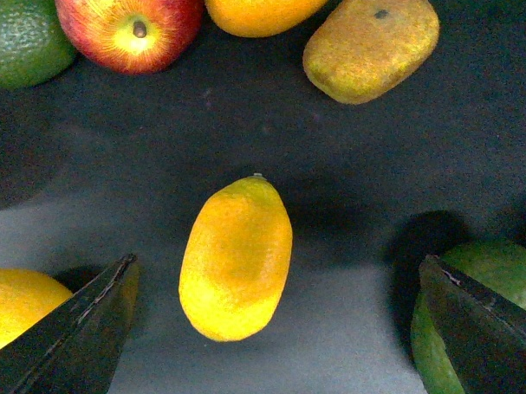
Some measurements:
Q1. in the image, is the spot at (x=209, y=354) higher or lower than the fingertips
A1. lower

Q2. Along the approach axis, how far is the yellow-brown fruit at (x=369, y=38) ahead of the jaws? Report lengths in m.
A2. 0.114 metres

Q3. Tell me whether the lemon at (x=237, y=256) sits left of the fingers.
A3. yes

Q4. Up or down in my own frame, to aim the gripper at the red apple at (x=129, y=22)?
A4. up

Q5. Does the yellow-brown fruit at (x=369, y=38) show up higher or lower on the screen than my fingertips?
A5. higher

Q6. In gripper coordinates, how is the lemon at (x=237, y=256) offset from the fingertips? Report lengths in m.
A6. 0.013 metres left, 0.034 metres down, 0.044 metres forward

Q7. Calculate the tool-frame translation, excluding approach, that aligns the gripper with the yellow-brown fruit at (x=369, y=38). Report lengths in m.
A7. 0.053 metres right, 0.049 metres up

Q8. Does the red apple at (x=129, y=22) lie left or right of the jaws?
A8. left

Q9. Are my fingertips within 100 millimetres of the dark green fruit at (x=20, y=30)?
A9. no

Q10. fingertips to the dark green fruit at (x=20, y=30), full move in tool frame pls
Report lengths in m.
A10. 0.142 metres left, 0.051 metres up, 0.143 metres forward

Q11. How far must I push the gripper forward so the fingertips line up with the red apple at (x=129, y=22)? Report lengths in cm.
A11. 12.2 centimetres

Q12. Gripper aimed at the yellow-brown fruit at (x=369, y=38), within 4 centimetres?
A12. no

